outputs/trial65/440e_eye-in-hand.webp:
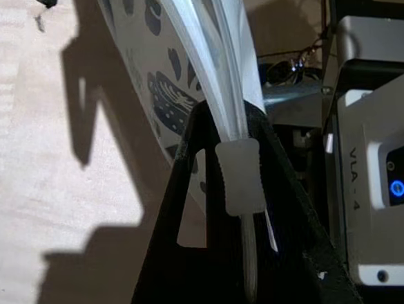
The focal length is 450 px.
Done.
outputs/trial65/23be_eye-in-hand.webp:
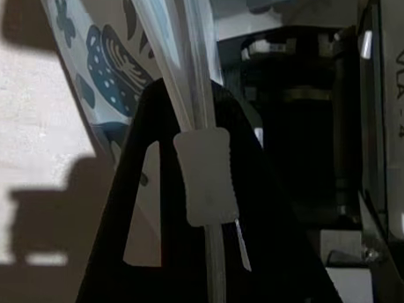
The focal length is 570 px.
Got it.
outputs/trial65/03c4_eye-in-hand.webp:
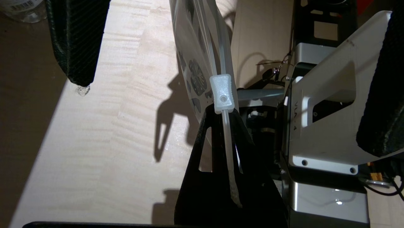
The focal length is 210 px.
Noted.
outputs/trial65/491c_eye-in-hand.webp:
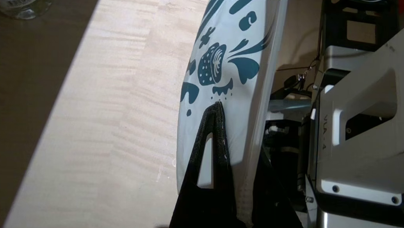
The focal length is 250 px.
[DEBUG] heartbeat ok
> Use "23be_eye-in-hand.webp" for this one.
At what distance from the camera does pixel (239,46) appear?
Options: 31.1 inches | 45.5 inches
31.1 inches
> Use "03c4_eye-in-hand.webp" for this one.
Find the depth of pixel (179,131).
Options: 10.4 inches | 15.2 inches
10.4 inches
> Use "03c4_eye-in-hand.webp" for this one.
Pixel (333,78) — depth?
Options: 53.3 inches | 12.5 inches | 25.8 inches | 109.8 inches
12.5 inches
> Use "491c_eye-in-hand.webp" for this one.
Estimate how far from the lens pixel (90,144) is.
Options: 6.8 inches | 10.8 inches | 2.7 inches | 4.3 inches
10.8 inches
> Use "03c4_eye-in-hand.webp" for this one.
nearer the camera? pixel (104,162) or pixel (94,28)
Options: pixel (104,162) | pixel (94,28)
pixel (94,28)
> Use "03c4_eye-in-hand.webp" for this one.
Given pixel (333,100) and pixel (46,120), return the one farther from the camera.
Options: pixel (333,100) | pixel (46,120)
pixel (333,100)
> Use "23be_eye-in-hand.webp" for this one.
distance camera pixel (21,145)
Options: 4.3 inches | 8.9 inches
8.9 inches
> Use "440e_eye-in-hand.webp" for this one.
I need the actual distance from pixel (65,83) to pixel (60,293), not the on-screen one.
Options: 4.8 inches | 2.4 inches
4.8 inches
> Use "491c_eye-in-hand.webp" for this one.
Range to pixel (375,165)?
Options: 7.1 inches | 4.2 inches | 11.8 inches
11.8 inches
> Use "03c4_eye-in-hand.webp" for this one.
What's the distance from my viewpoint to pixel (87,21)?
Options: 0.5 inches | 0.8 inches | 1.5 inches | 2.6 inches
2.6 inches
